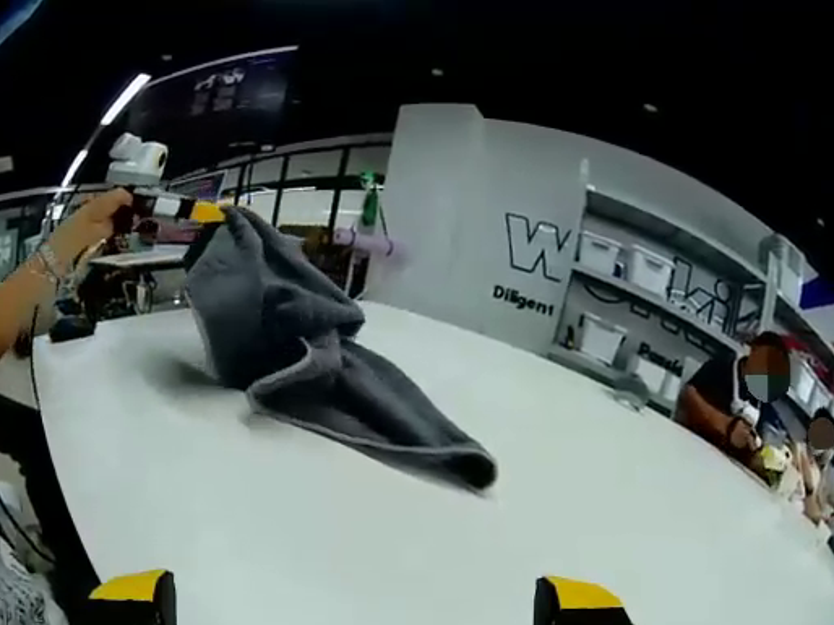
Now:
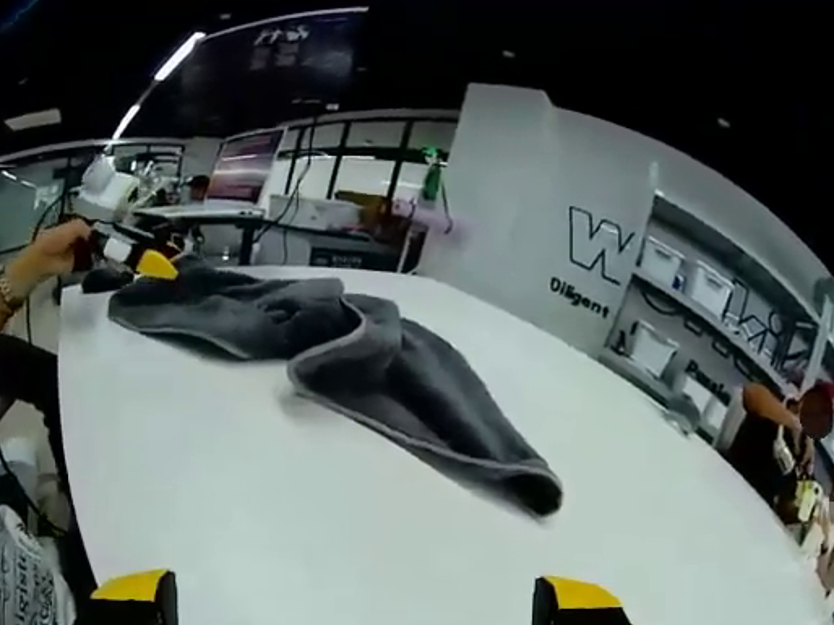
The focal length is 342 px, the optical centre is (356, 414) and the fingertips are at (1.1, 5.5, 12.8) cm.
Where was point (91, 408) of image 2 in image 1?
[77, 436]
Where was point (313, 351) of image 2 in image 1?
[268, 379]
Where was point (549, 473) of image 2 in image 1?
[481, 451]
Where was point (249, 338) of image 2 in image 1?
[213, 367]
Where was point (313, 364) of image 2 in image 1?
[270, 388]
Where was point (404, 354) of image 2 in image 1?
[345, 372]
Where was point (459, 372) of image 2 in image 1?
[395, 380]
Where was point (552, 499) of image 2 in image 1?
[487, 473]
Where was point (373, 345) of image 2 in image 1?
[318, 369]
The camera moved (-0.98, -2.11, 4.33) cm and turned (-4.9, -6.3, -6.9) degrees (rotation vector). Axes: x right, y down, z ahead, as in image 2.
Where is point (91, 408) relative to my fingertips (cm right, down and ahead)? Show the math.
Same point in image 1: (77, 436)
Lens distortion: too large to triangulate
Depth by eye ≈ 20.7 cm
Right of the camera ≈ -20.5 cm
Down from the camera ≈ -0.5 cm
From the fingertips = (right, down, depth) - fingertips = (-20.5, -0.5, 20.7) - (1.1, 5.5, 12.8) = (-21.6, -6.0, 7.9) cm
If I closed now, would that point be between the fingertips? no
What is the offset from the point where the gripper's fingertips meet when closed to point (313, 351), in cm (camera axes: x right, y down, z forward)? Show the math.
Same point in image 1: (268, 379)
Lens distortion: small
Corrected for the turn = (268, 379) rotated by (4.9, 6.3, 6.9) degrees = (313, 342)
Disparity in y = 342 - 351 = -9 px, too small to triangulate
Depth by eye ≈ 25.5 cm
Right of the camera = (x - centre x) · depth / focal length = (313 - 356) · 25.5 / 342 = -3.2 cm
Down from the camera = (y - centre y) · depth / focal length = (351 - 414) · 25.5 / 342 = -4.7 cm
From the fingertips = (right, down, depth) - fingertips = (-3.2, -4.7, 25.5) - (1.1, 5.5, 12.8) = (-4.3, -10.2, 12.7) cm
If I closed now, would that point be between the fingertips? no
